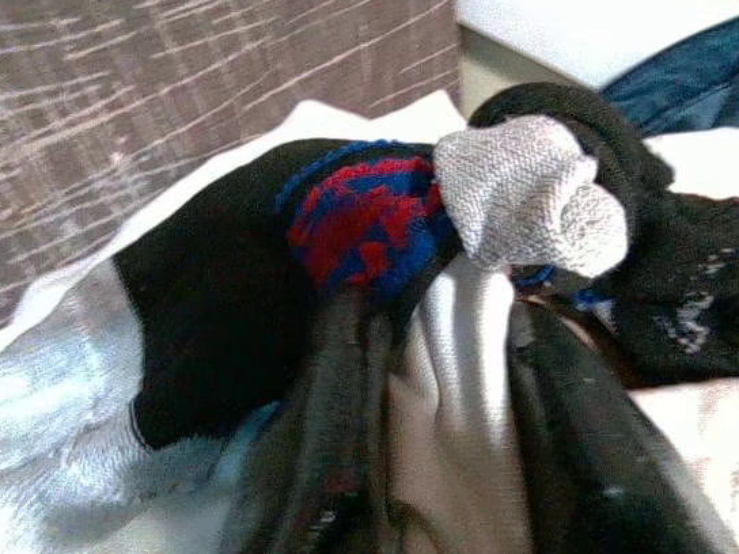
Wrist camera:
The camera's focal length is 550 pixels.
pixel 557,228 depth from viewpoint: 73 millimeters
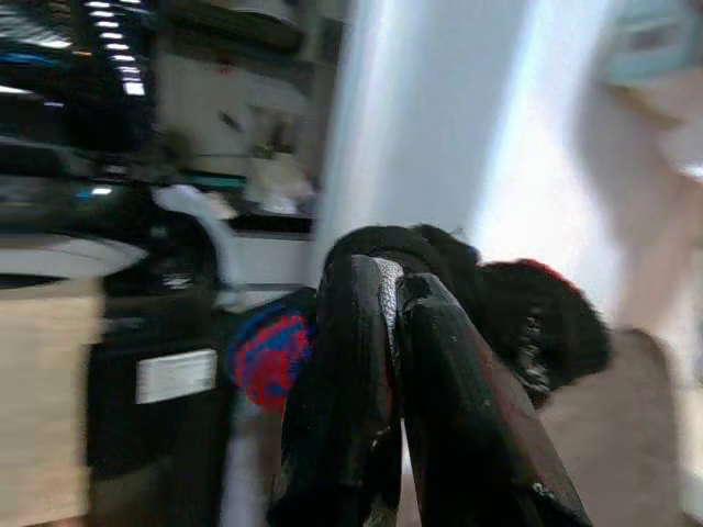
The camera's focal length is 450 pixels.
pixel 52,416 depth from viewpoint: 367 millimeters
